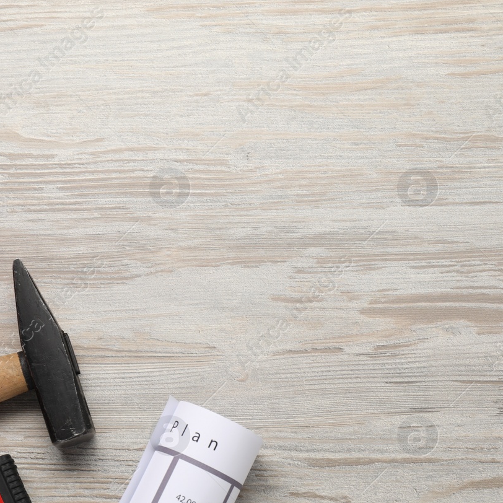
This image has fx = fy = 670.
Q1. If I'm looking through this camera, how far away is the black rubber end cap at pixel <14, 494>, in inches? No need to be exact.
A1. Roughly 17 inches from the viewpoint.

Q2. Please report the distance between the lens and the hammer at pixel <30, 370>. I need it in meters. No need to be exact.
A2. Its depth is about 0.43 meters.

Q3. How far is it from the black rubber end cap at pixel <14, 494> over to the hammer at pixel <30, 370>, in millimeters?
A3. ~78 millimeters

